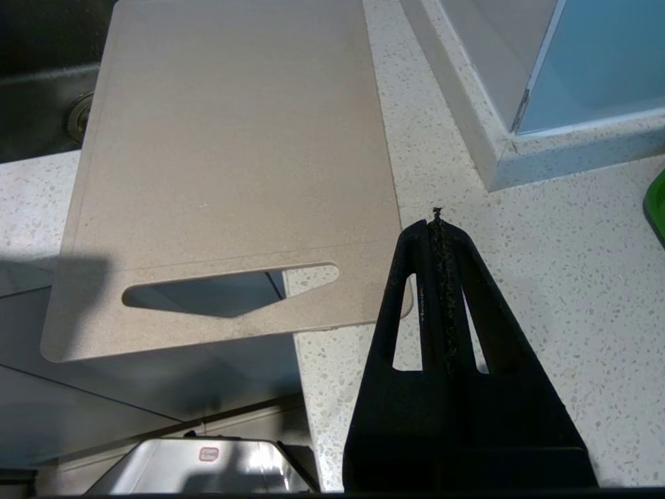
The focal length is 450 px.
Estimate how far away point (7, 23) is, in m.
0.630
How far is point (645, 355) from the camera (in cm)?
30.4
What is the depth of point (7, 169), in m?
0.360
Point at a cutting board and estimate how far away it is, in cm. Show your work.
Position in the image: (237, 152)
Edge pixels: (75, 181), (393, 181)
Span in the image = 393 − 75 = 318 px
Real span ≈ 25.3 cm
Depth = focal length × real span / span in the image = 450 × 25.3 / 318 = 35.8 cm
